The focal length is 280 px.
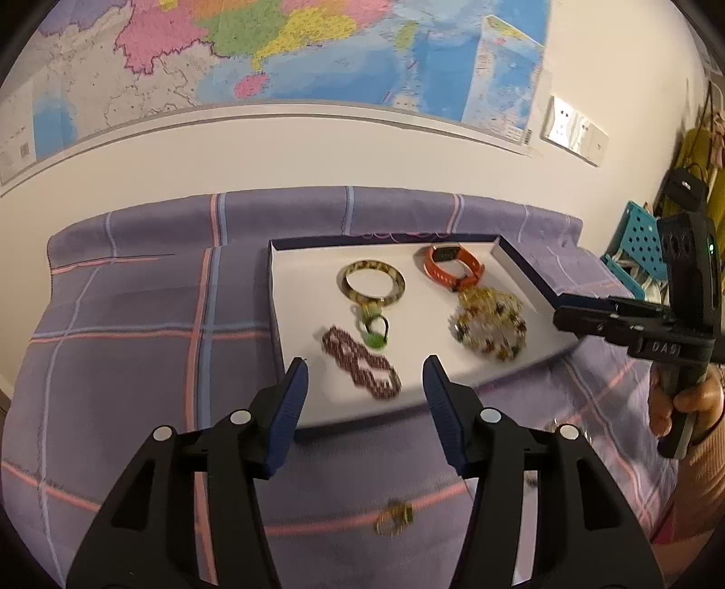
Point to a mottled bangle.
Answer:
(372,281)

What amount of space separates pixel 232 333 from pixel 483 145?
41.4cm

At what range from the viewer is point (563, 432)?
0.060m

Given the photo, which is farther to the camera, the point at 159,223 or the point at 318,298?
the point at 159,223

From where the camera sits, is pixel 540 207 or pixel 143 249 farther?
pixel 540 207

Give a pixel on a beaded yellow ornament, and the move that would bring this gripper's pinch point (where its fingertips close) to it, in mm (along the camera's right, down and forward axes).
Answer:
(489, 326), offset (117, -3, 109)

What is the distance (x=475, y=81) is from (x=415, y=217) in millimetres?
224

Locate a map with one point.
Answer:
(272, 54)

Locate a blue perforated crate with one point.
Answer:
(639, 245)

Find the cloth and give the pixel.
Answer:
[136, 344]

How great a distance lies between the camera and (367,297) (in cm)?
24.6

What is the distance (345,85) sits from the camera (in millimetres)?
257

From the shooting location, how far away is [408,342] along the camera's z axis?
0.753 feet

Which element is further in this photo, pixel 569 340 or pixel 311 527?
pixel 569 340

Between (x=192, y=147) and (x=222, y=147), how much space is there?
3.8 centimetres

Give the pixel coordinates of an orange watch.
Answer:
(452,267)

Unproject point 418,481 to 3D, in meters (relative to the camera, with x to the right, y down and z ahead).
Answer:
(0.035, 0.121, 0.146)

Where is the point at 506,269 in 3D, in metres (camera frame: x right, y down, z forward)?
(0.191, -0.031, 0.338)

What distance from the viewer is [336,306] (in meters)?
0.246

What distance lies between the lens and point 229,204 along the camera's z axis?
0.968 feet

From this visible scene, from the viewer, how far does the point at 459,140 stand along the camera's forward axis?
0.341 m

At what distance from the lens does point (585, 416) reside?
18.6cm

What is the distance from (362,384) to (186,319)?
0.516 feet
